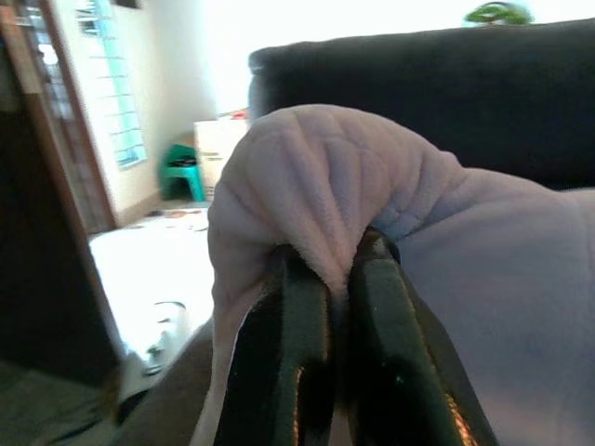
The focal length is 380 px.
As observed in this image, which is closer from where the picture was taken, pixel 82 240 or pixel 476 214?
pixel 476 214

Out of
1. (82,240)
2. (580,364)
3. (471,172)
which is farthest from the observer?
(82,240)

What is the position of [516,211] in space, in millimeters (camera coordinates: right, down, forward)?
(64, -2, 114)

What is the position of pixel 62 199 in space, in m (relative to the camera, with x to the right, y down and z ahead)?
(-0.591, -0.046, 0.912)

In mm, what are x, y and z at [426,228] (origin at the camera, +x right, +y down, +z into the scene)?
(34, 3, 107)

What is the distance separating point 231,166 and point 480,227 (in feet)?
0.236

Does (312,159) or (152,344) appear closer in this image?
(312,159)

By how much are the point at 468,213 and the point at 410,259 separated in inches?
0.93

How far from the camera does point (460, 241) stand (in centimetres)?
10.6

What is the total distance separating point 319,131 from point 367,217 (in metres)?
0.023

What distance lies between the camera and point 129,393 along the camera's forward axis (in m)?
0.908

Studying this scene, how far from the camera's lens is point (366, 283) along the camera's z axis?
67 millimetres

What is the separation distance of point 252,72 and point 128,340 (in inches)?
33.95

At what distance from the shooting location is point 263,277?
0.099m

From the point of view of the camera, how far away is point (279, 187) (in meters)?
0.079

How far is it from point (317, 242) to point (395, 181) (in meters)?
0.038

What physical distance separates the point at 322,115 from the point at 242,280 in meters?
0.048

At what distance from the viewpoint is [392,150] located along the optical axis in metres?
0.101

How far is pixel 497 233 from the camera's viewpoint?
10.8 cm

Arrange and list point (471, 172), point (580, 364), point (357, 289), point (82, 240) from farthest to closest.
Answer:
point (82, 240), point (471, 172), point (580, 364), point (357, 289)

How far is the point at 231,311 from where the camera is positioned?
107mm

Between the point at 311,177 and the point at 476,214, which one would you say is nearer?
the point at 311,177

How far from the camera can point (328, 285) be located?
69 mm
